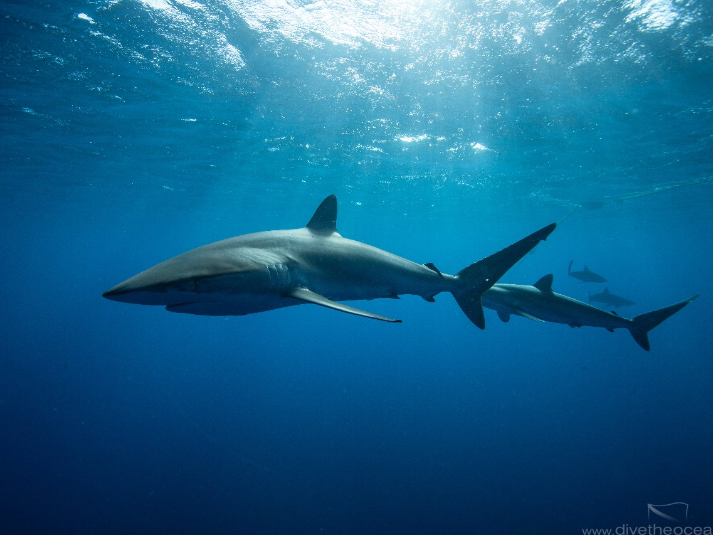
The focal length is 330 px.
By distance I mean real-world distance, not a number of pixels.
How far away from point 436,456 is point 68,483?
1531 centimetres

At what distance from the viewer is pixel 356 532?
10539 mm

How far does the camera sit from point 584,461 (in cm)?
1582

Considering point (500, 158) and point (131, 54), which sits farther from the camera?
point (500, 158)

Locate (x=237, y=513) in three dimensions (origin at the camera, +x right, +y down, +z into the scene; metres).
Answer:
(-4.02, 8.30, 10.98)

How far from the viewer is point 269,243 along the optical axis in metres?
3.77

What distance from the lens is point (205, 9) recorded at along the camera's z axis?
28.3 feet

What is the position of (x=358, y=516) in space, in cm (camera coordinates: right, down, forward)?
(4, 844, 1125)

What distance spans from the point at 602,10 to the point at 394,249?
69.2 meters

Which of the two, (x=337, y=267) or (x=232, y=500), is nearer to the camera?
(x=337, y=267)

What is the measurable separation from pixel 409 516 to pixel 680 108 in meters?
18.2

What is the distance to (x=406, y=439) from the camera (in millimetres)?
17174

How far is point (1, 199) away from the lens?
93.1 ft

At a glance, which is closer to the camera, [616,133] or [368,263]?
[368,263]

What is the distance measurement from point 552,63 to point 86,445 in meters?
25.0

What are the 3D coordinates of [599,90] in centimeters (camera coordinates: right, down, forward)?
(870, -639, 1233)

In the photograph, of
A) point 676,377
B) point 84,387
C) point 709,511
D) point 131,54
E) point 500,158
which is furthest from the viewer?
point 676,377

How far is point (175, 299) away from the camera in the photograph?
2.50 m

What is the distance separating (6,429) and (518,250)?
84.5 ft

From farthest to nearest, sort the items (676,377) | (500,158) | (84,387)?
(676,377) > (84,387) > (500,158)

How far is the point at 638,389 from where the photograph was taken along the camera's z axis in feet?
89.4

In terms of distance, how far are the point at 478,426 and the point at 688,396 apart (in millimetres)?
19303

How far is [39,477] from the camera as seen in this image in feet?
41.6
